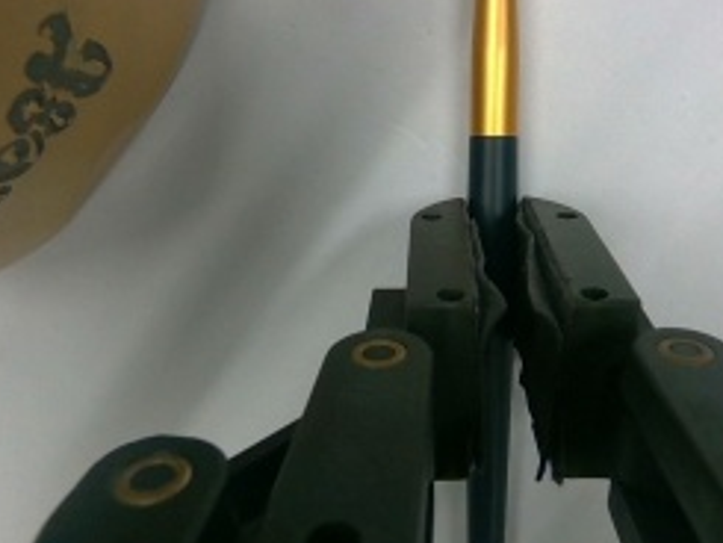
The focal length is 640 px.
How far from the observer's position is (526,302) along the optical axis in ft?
0.272

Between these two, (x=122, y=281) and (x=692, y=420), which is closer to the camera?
(x=692, y=420)

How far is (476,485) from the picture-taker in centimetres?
10.0

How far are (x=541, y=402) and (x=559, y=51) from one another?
0.055m

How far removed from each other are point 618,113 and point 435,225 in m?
0.036

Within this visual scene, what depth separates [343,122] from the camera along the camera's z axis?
4.13 inches

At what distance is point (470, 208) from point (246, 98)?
0.040 m

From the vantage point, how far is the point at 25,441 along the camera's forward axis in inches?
4.76

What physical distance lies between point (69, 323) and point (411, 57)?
0.073 m

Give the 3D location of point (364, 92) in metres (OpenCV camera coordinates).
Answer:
(0.001, -0.029, 0.104)

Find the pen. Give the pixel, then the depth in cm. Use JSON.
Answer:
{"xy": [494, 90], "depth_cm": 9.6}

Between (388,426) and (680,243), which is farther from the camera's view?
(680,243)

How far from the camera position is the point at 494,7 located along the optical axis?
9.6cm

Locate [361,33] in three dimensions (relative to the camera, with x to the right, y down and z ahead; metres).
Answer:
(0.000, -0.037, 0.102)

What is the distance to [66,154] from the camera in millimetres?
90

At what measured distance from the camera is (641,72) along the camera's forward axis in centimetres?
9.6

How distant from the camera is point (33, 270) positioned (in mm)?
117
